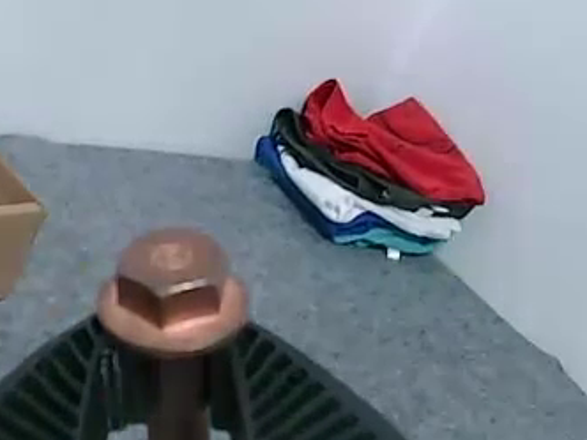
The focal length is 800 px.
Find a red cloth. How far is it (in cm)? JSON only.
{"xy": [400, 142], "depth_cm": 79.6}
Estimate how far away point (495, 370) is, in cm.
66.4
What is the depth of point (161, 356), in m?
0.118
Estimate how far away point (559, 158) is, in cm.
73.5
